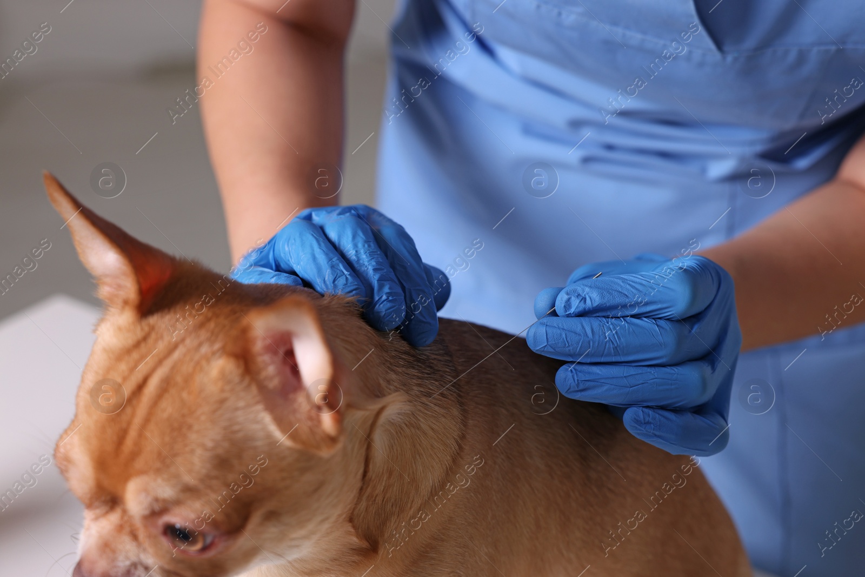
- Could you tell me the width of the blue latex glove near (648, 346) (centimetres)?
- 9.5 centimetres
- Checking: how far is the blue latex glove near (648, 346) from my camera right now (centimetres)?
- 46.0 centimetres
